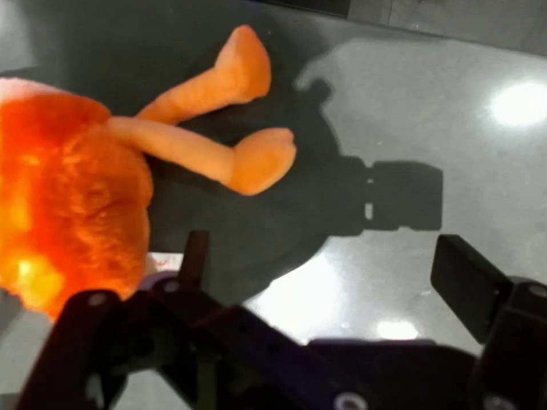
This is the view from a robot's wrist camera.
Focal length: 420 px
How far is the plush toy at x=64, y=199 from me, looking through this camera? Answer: Roughly 5.3 in.
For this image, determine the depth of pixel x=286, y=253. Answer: Roughly 8.3 in.
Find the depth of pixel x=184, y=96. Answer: Roughly 7.1 in.
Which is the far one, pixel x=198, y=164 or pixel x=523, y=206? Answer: Pixel x=523, y=206.
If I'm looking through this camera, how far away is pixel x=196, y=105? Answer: Roughly 7.1 in.
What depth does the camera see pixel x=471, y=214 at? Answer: Roughly 8.5 in.
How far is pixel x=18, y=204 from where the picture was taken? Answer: Roughly 5.1 in.
